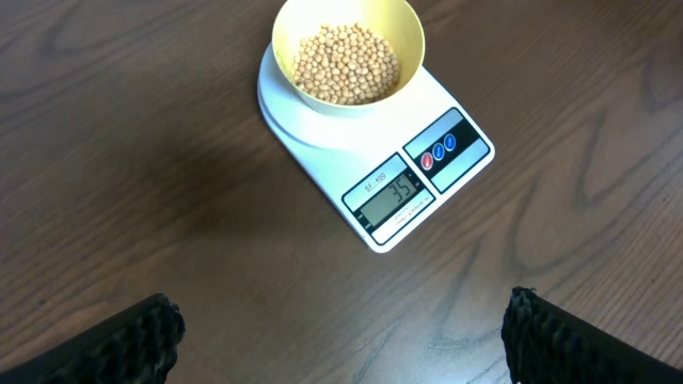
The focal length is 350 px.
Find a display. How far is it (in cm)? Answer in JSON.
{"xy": [395, 195], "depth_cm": 30.5}
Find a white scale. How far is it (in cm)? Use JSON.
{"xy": [390, 160], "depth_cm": 30.9}
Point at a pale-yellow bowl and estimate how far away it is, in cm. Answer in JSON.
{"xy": [387, 16], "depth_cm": 29.7}
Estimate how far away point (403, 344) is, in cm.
29.1
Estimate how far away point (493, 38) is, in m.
0.372
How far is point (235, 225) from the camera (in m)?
0.311
